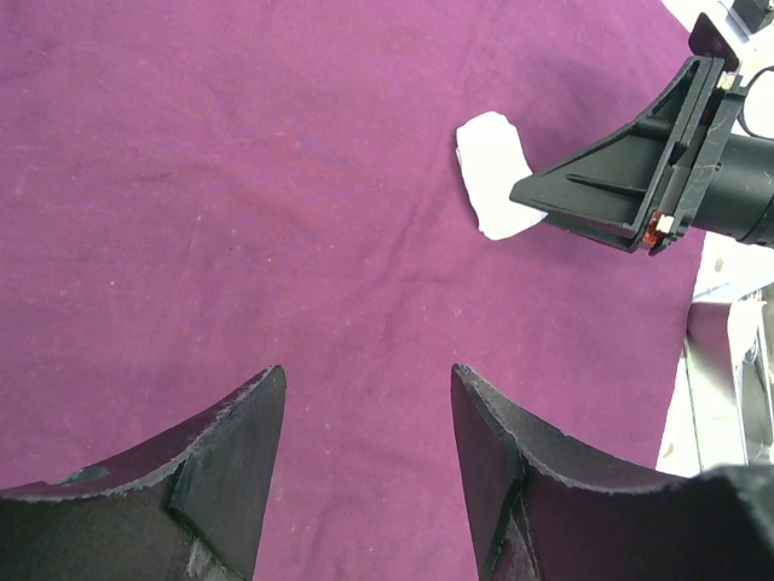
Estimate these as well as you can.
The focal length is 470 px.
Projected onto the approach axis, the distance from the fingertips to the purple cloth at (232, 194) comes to 12 centimetres.
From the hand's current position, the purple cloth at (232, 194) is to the left.
